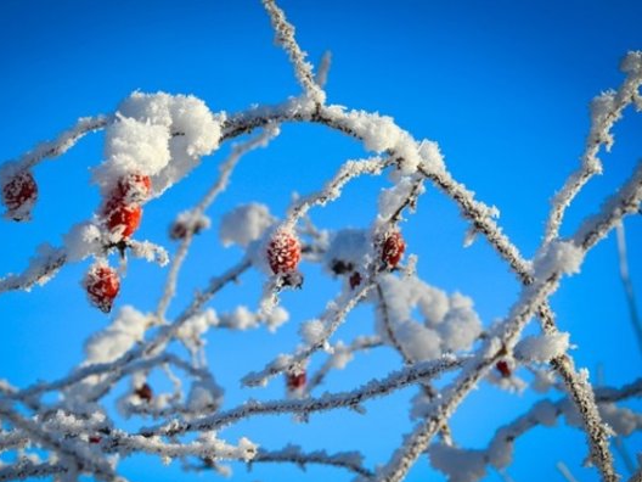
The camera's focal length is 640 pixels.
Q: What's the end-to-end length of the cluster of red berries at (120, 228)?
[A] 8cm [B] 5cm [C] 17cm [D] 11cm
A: [B] 5cm
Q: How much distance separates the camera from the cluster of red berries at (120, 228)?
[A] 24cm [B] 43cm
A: [A] 24cm
